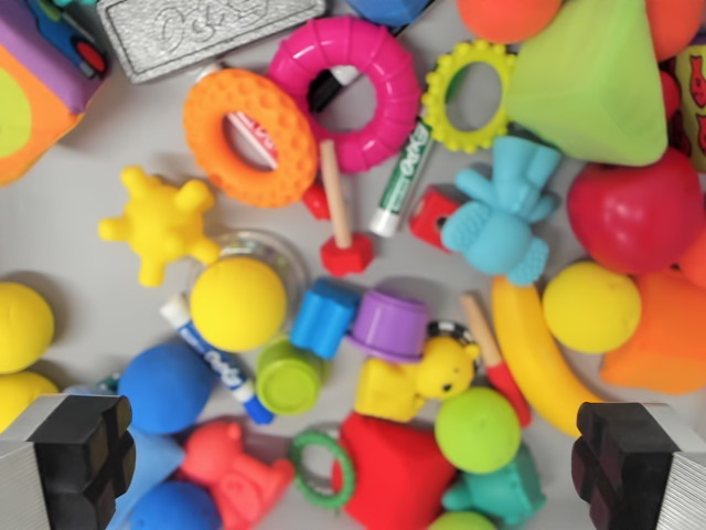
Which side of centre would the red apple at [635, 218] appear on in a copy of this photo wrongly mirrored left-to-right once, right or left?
left
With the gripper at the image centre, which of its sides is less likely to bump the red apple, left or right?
left
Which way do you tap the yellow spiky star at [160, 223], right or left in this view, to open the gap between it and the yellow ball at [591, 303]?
left
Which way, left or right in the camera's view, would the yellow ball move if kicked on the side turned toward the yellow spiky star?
right
